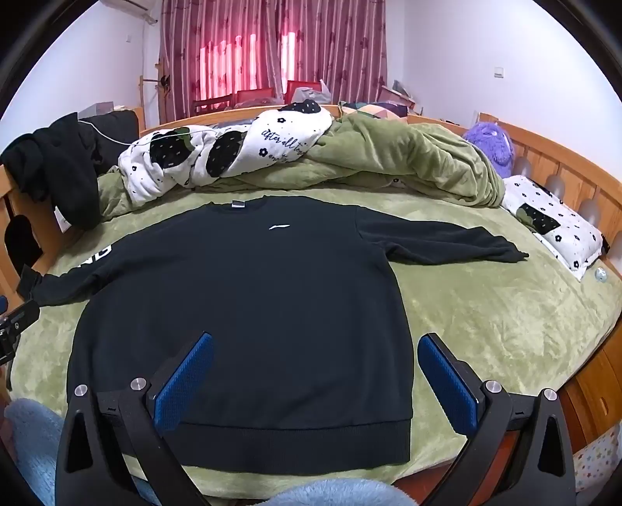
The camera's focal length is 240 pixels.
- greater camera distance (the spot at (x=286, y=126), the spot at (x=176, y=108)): the spot at (x=176, y=108)
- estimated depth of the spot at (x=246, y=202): 63 cm
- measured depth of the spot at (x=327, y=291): 37 cm
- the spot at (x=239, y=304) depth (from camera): 35 cm
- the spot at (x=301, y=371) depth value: 26 cm
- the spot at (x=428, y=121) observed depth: 101 cm
